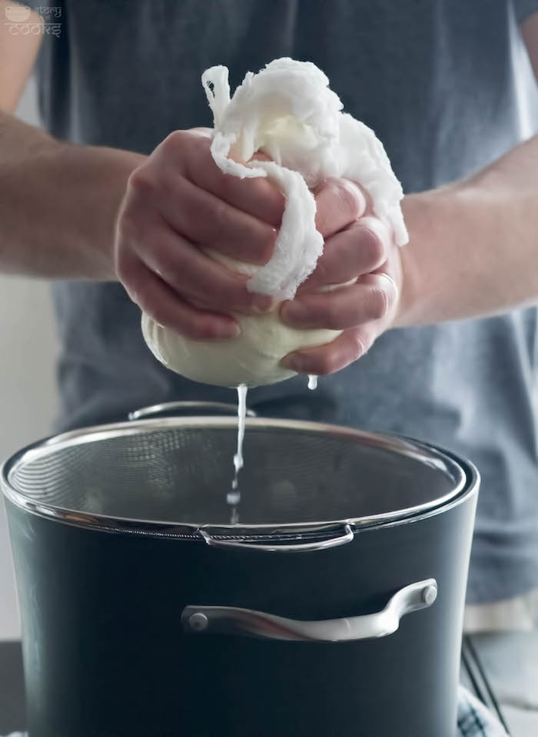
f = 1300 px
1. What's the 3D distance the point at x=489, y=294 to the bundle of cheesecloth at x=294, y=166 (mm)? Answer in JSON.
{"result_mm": 211}
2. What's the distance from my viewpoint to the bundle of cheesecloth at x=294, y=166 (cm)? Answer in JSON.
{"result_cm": 64.0}
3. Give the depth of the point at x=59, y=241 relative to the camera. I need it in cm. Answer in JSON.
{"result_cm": 76.9}
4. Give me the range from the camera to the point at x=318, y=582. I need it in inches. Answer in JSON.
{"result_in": 22.7}
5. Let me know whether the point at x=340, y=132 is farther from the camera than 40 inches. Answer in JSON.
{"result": false}
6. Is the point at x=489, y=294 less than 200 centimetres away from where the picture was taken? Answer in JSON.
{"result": true}
